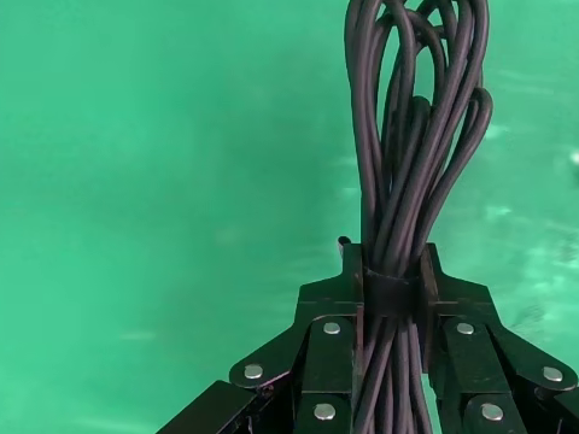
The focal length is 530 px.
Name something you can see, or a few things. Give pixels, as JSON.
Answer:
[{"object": "cable", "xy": [415, 88]}]

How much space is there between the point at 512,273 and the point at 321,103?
0.317 ft

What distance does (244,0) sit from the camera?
0.645ft

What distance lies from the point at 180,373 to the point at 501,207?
0.143 metres

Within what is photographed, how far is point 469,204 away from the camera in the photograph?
191mm

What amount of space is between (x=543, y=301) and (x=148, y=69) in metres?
0.173

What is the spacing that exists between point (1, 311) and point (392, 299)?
166 millimetres

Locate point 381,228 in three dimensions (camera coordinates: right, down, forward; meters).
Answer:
(0.027, 0.003, 0.150)

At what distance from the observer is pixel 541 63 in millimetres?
181

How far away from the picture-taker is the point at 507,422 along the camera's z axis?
3.33 inches

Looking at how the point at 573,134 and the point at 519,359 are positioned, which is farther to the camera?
the point at 573,134

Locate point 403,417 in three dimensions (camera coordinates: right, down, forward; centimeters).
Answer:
(3.4, 6.0, 15.1)

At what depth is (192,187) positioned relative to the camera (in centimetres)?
20.8

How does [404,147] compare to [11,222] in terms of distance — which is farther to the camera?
[11,222]

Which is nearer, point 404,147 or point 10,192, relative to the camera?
point 404,147

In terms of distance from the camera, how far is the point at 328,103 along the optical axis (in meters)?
0.196

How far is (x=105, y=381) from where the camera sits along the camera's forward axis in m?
0.224

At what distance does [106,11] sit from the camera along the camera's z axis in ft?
0.673
